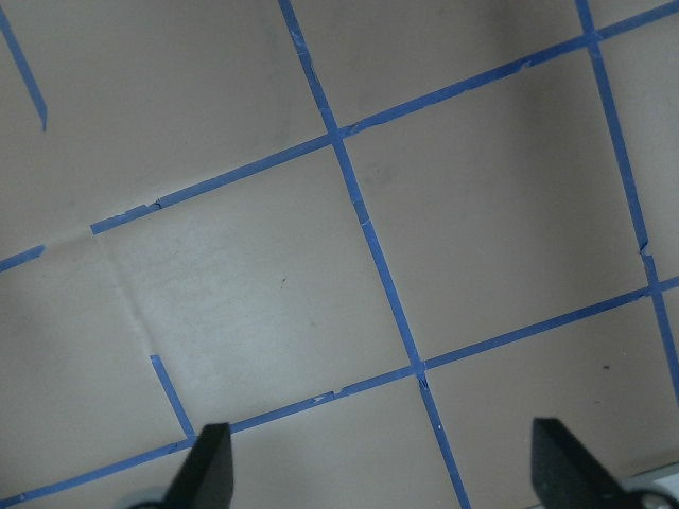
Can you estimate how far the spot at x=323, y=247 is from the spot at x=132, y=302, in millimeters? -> 199 millimeters
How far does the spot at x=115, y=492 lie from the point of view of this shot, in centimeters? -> The camera is 53.5 centimeters from the spot at x=115, y=492.
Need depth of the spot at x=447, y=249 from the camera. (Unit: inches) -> Roughly 18.6 inches from the viewpoint.
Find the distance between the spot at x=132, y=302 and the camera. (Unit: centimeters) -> About 49.1 centimeters.
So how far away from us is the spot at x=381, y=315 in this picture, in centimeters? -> 48.6 centimeters or so.
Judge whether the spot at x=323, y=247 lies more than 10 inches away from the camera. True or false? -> True
